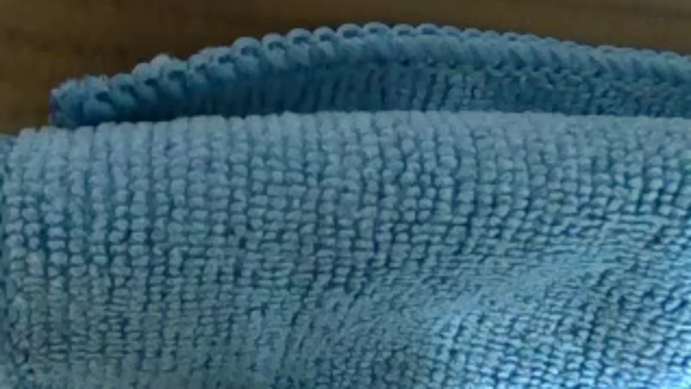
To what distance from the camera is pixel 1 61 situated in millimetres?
73

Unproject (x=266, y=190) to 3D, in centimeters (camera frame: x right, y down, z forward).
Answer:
(-0.8, 0.0, 7.1)

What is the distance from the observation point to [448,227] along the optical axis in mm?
77

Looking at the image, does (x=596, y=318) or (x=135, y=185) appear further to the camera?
(x=596, y=318)

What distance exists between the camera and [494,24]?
87 mm

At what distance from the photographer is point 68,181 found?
0.067 m

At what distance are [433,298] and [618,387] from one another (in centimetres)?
3.1

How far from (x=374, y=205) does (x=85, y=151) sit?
3.0cm

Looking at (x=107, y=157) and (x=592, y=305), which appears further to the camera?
(x=592, y=305)

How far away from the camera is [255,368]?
0.263ft

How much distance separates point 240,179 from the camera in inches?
2.77

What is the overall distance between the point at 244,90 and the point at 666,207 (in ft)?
0.162

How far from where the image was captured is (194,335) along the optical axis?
2.97 inches

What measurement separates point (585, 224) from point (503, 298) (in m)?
0.013

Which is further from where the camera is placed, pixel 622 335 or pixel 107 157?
pixel 622 335

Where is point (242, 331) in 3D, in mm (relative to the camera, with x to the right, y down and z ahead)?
(-11, 15, 77)

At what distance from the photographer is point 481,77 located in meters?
0.085

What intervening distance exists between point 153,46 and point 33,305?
31 mm

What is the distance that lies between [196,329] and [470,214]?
0.032m

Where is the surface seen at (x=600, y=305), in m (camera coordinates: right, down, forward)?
(0.030, 0.013, 0.089)

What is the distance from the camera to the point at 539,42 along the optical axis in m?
0.087
